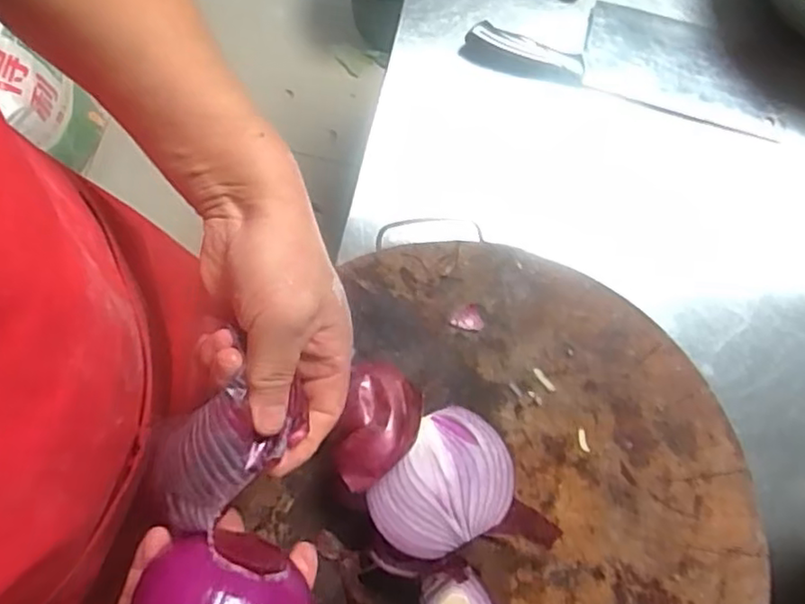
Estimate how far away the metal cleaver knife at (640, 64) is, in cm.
64.8
